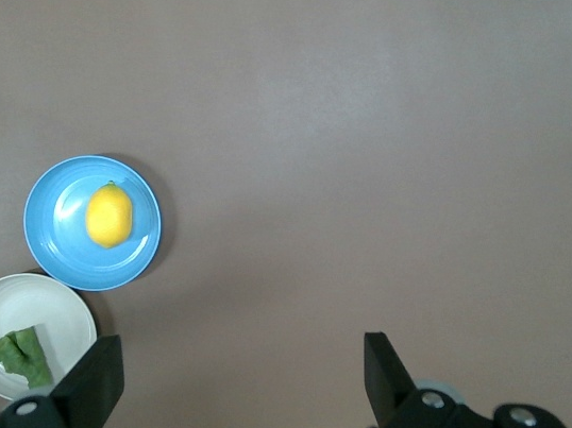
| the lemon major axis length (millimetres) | 88 |
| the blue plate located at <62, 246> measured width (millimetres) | 198 |
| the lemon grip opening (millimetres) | 60 |
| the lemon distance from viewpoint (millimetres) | 555 |
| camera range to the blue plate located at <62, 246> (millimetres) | 609 |
